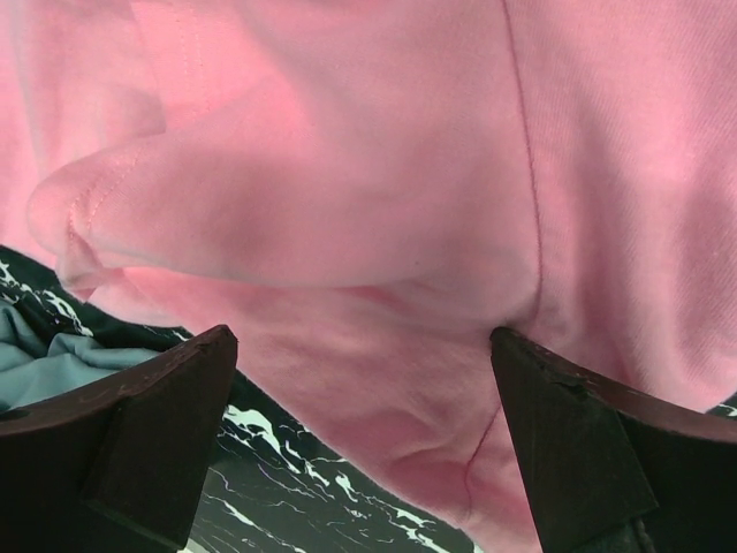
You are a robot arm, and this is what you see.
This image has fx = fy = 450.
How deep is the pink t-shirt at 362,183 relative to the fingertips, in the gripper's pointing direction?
Looks like 2.6 cm.

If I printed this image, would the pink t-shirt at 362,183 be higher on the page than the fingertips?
Yes.

